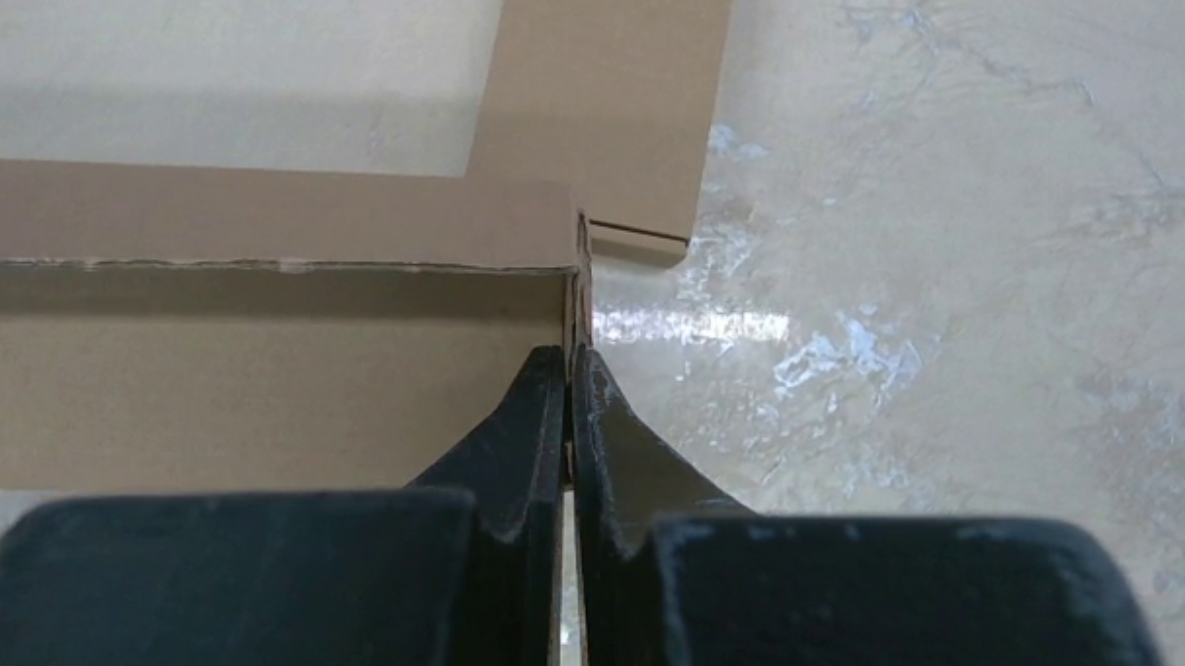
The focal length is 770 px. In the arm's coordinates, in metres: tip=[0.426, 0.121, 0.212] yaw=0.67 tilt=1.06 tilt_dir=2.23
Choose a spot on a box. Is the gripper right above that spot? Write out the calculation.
Box: pixel (613, 18)
Where the gripper would land: (564, 393)
Gap right in the picture ≈ 0.020 m
Gap up in the picture ≈ 0.149 m
Picture right, in the arm's axes = (cos(yaw), sin(yaw)) = (cos(0.67), sin(0.67)) = (0.784, 0.621)
Picture up, in the arm's axes = (-sin(yaw), cos(yaw)) = (-0.621, 0.784)
Move = gap right × picture right + gap up × picture up = 0.020 × (0.784, 0.621) + 0.149 × (-0.621, 0.784) = (-0.077, 0.129) m
Goal = tip + move = (0.426, 0.121) + (-0.077, 0.129) = (0.349, 0.250) m
Length of the move = √((-0.077)² + 0.129²) = 0.150 m
Lined up (within 0.02 m)? 0.150 ≥ 0.02, so no
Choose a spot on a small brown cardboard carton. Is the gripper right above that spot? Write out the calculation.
Small brown cardboard carton: pixel (155, 329)
Where the gripper would land: (564, 393)
Gap right in the picture ≈ -0.083 m
Gap up in the picture ≈ 0.008 m
Picture right, in the arm's axes = (cos(yaw), sin(yaw)) = (cos(0.67), sin(0.67)) = (0.784, 0.621)
Picture up, in the arm's axes = (-sin(yaw), cos(yaw)) = (-0.621, 0.784)
Move = gap right × picture right + gap up × picture up = -0.083 × (0.784, 0.621) + 0.008 × (-0.621, 0.784) = (-0.070, -0.045) m
Goal = tip + move = (0.426, 0.121) + (-0.070, -0.045) = (0.356, 0.076) m
Length of the move = √((-0.070)² + (-0.045)²) = 0.083 m
Lined up (within 0.02 m)? 0.083 ≥ 0.02, so no
